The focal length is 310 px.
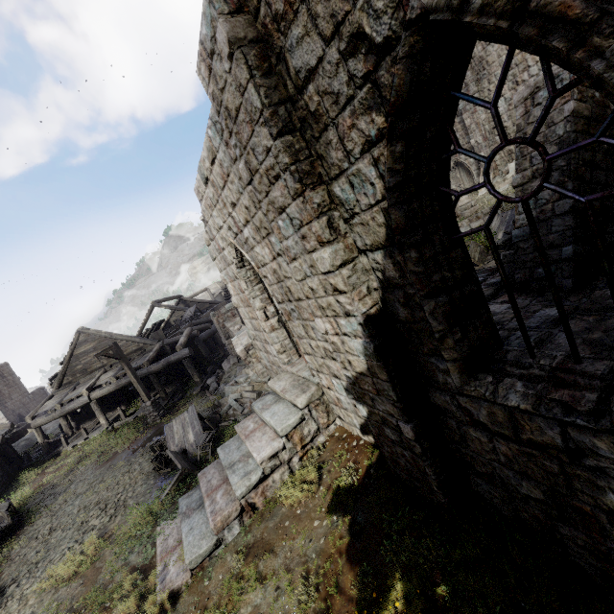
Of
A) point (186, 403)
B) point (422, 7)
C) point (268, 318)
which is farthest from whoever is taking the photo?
point (186, 403)

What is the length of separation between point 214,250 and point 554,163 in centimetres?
920

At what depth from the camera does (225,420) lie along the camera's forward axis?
41.4ft

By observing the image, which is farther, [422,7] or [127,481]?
[127,481]

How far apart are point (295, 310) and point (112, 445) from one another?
15080 mm

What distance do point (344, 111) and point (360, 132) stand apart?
27cm

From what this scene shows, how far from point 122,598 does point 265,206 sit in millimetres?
8759

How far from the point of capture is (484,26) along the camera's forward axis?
187cm

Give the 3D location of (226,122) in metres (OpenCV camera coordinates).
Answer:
(-1.13, -2.61, 4.33)

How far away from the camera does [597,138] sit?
1.88 metres

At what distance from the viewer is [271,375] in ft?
40.9

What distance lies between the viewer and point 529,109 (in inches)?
279

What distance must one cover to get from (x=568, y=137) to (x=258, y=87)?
21.5 feet

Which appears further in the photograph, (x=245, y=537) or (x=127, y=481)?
(x=127, y=481)

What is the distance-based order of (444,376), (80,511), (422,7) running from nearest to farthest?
1. (422,7)
2. (444,376)
3. (80,511)

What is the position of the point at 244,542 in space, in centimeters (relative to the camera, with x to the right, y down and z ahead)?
(-129, 484, 630)

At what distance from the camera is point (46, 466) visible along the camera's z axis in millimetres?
18156

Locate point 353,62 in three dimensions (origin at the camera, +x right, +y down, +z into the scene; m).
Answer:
(0.40, -2.10, 2.64)

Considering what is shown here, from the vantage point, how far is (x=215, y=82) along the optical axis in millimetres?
4059

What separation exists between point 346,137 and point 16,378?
1915 inches

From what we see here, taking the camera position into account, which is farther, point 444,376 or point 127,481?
point 127,481

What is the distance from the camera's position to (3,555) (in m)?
10.5

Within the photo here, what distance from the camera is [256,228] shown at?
6.32 meters
